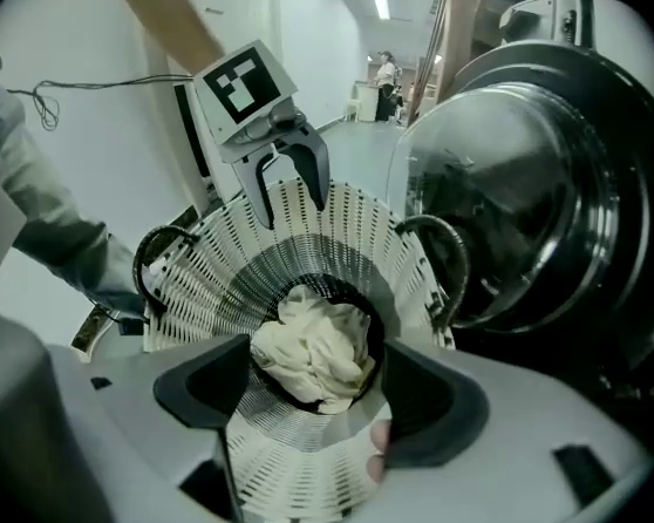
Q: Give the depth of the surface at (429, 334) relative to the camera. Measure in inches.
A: ~6.3 in
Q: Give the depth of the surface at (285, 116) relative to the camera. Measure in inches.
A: ~5.4 in
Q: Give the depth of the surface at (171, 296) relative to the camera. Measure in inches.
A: ~7.6 in
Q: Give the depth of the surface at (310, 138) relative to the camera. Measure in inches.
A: ~7.1 in
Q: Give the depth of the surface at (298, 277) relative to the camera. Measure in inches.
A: ~20.6 in
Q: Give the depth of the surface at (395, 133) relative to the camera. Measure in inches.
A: ~94.8 in
